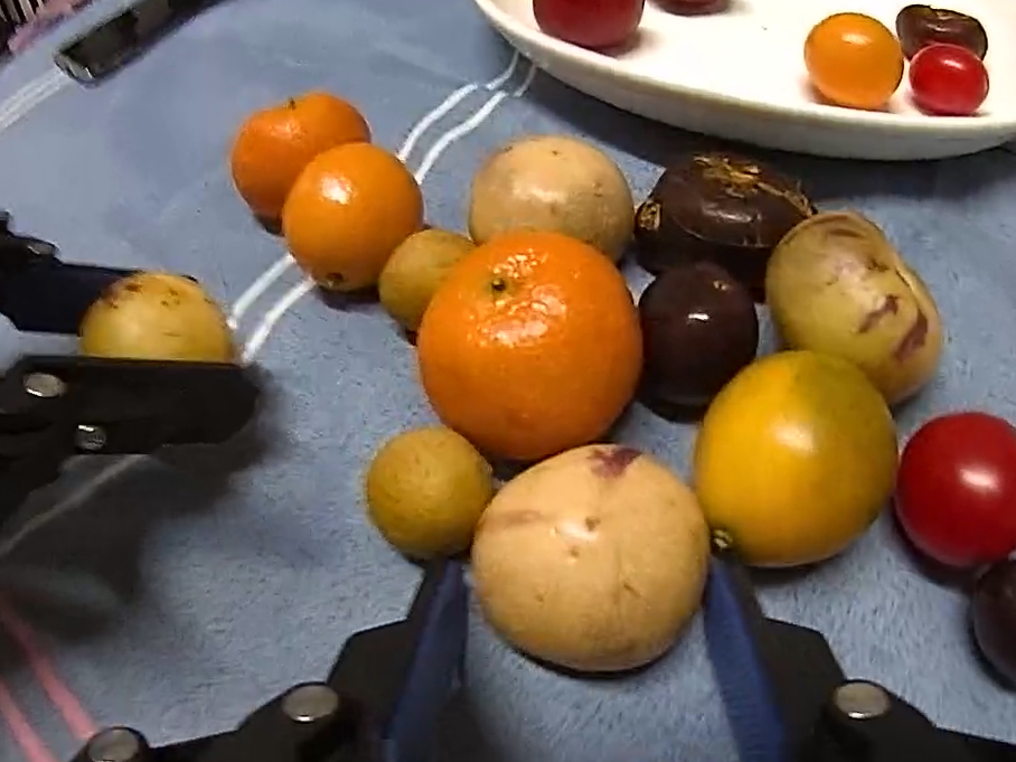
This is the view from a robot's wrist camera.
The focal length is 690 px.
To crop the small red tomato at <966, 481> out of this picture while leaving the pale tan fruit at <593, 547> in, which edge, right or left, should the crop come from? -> right
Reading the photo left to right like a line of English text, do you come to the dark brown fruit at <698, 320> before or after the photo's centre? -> after
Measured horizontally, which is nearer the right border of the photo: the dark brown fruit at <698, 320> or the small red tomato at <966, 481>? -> the small red tomato
